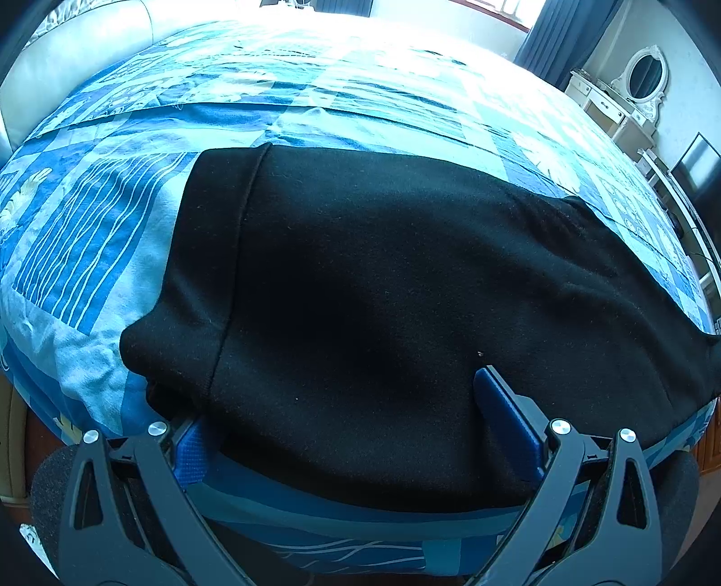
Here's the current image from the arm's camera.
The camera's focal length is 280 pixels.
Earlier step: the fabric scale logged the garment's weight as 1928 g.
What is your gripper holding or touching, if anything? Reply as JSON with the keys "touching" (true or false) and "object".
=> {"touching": true, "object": "black cloth item"}
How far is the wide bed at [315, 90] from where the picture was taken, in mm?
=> I'd say 259 mm.
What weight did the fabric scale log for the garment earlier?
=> The fabric scale logged the garment's weight as 1928 g.
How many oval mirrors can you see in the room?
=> One
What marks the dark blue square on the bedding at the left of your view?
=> Thin, wavy white lines
